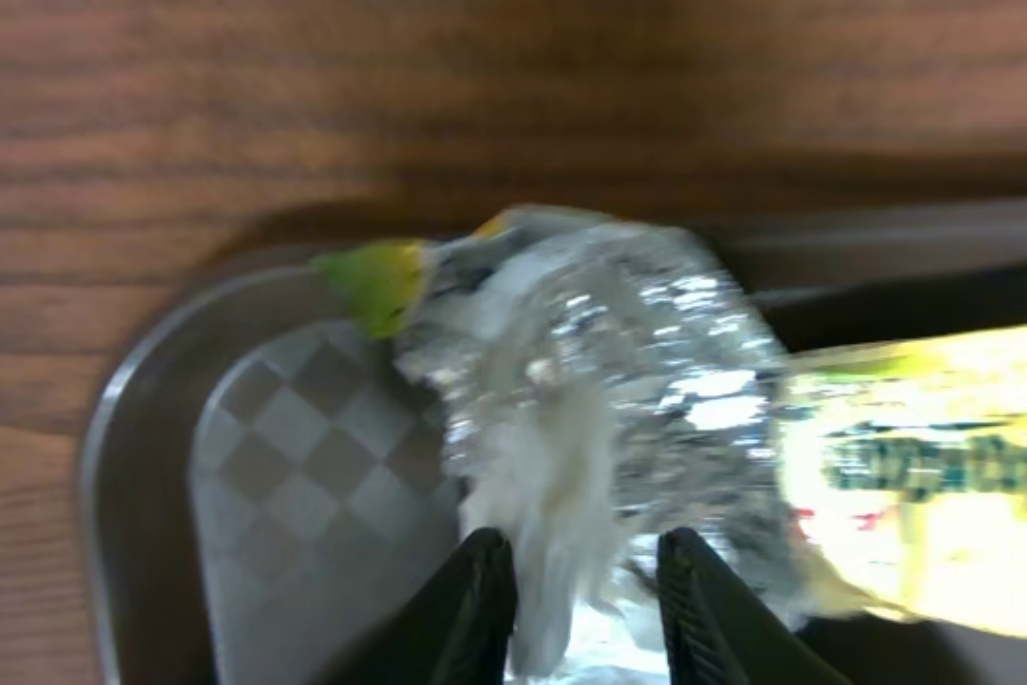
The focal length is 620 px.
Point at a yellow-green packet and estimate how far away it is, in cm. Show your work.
Location: (980, 448)
Edges: (979, 333), (979, 626)
Size in the image = 626 - 333 = 293 px
True size ≈ 5.2 cm
Distance from the camera = focal length × true size / size in the image = 620 × 5.2 / 293 = 11.0 cm
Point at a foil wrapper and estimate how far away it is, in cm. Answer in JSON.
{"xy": [575, 295], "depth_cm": 9.6}
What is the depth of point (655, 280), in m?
0.097
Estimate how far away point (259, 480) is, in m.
0.126
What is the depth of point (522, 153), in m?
0.123
